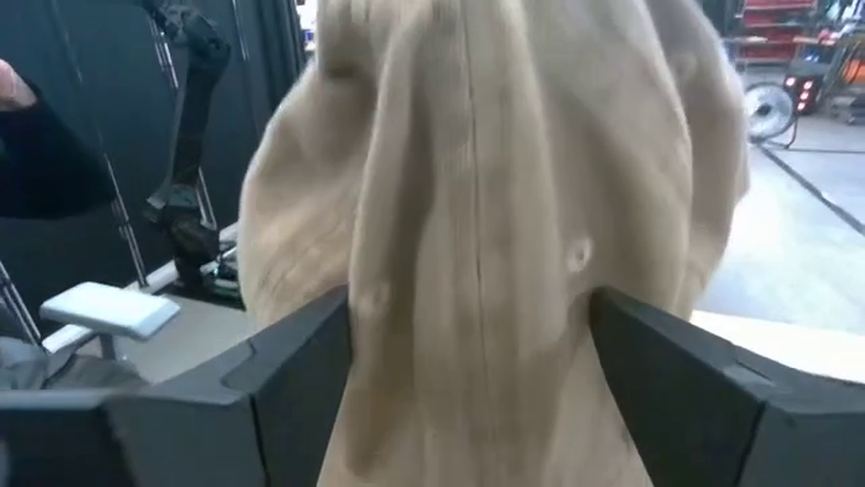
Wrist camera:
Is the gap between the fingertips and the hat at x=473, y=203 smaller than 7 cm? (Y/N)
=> Y
